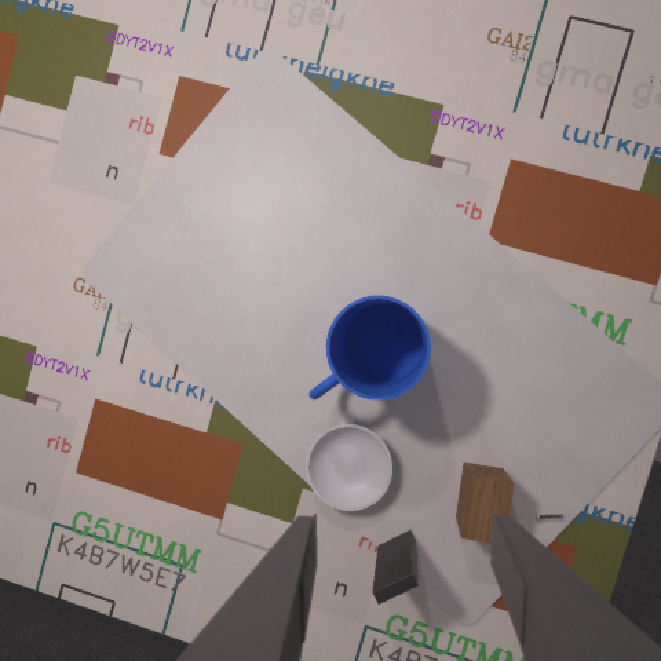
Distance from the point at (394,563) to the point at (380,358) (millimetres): 190
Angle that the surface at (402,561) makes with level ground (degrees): 90
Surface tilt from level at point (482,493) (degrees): 0
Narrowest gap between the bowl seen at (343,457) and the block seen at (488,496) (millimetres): 69
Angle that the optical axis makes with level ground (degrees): 82
